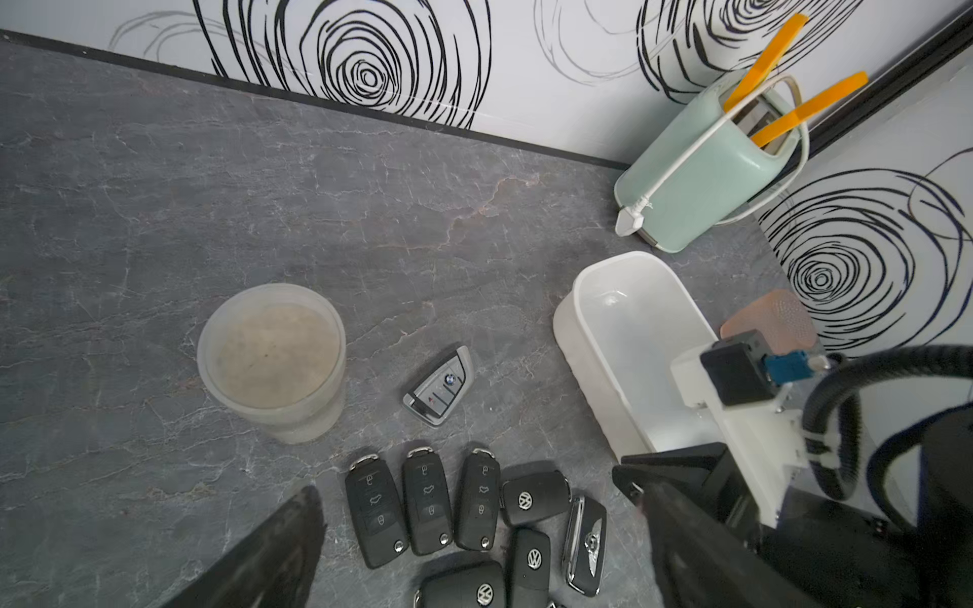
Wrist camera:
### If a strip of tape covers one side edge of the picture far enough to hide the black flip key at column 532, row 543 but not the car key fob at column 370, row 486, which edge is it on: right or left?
right

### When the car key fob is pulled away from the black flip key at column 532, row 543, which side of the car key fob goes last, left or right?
right

